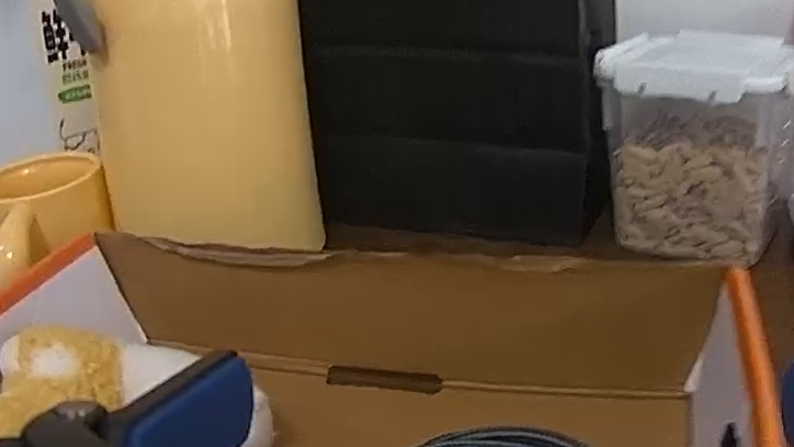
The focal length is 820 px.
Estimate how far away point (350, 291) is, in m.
0.374
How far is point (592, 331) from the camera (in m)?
0.360
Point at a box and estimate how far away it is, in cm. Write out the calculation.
Position in the image: (698, 109)
Endpoints: (607, 137), (786, 153)
Apparent size = sqrt((786 - 607)^2 + (153 - 137)^2) = 180 px
Physical size ≈ 11.0 cm
Distance from the camera = focal length * physical size / apparent size = 820 * 11.0 / 180 = 50.1 cm
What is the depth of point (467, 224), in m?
0.555
